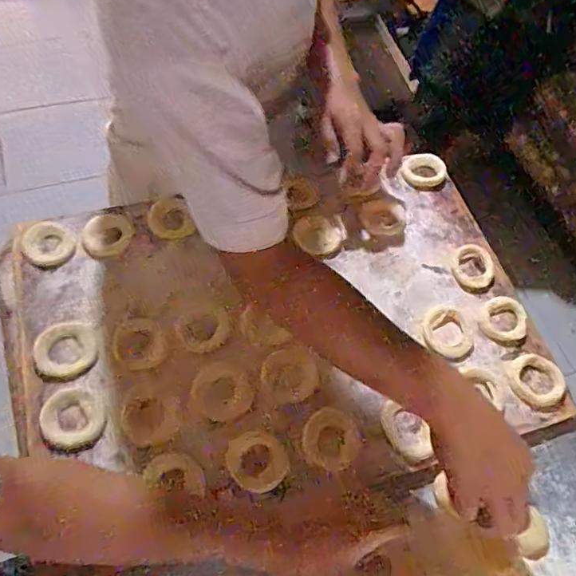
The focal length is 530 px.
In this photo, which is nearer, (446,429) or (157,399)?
(446,429)

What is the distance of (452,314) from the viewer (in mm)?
676

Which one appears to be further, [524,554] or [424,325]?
[424,325]

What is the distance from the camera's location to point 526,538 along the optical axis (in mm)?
569

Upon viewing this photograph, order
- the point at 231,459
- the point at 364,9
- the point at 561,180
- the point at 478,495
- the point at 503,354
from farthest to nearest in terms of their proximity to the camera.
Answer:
1. the point at 561,180
2. the point at 364,9
3. the point at 503,354
4. the point at 231,459
5. the point at 478,495

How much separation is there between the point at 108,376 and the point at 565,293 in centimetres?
160.8

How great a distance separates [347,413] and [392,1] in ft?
4.026

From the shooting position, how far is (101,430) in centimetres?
56.8

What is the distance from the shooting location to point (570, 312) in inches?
69.17

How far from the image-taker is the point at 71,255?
664mm

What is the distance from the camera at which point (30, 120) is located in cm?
202.4

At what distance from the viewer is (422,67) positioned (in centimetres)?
141.2

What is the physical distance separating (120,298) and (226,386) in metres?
0.170

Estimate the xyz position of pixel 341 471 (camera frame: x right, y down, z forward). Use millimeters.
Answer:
(59, 201, 584)

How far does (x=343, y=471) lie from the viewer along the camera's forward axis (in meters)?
0.584

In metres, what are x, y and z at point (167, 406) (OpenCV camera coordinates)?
(-0.132, 0.131, 0.588)

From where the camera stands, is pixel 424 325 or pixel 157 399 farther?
pixel 424 325

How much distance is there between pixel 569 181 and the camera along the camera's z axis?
1613 millimetres

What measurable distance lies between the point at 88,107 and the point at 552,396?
6.389ft

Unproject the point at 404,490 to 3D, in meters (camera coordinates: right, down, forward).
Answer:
(0.130, 0.227, 0.594)

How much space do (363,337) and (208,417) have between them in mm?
194

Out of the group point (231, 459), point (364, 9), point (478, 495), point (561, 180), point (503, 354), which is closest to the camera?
point (478, 495)

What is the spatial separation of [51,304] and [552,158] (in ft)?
4.986
